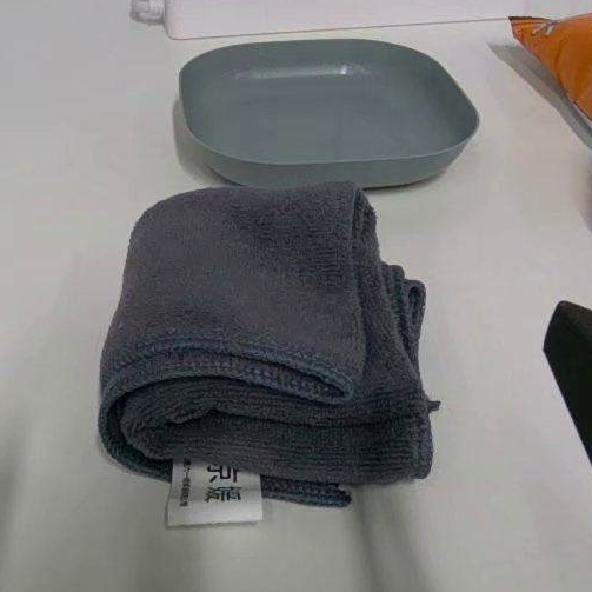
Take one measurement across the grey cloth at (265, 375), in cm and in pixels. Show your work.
Physical size ≈ 9.8 cm
Edge pixels: (253, 189), (274, 499)
Size in the image = sqrt((274 - 253)^2 + (499 - 189)^2) = 311 px
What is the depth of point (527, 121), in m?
0.384
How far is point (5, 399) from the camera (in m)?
0.246
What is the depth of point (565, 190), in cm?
33.4
